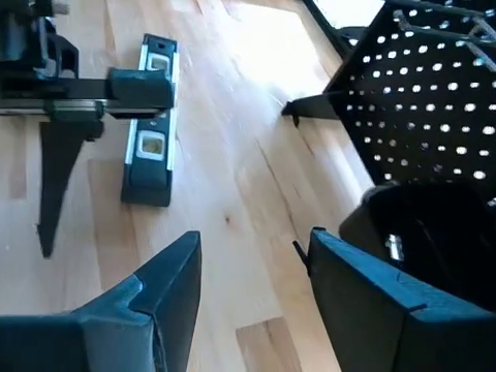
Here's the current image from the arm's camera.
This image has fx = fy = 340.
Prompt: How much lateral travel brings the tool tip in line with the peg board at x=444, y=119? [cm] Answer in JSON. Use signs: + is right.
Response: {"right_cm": 18.5}

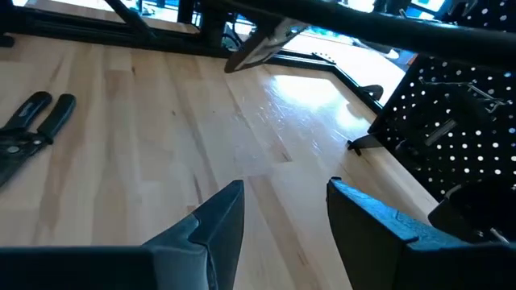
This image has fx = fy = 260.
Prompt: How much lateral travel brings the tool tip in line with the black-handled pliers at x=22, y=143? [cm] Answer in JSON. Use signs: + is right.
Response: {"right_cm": -27.2}

